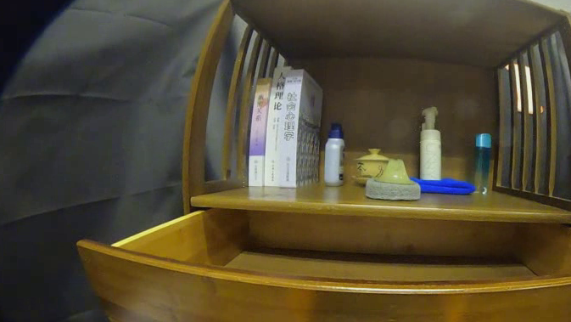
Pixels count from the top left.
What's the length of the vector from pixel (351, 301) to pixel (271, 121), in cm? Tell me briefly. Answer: Straight-line distance, pixel (351, 301) to pixel (271, 121): 45.3 cm.
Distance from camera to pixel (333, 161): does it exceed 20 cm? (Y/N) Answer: Y
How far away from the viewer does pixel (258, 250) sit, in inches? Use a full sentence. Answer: The distance between the lens and pixel (258, 250) is 18.3 in.
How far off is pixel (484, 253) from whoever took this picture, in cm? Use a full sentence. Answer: The depth of pixel (484, 253) is 35.2 cm.
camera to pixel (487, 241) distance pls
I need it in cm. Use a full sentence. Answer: Pixel (487, 241) lies at roughly 35.1 cm from the camera.
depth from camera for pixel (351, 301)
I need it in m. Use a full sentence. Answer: The distance from the camera to pixel (351, 301) is 0.119 m.
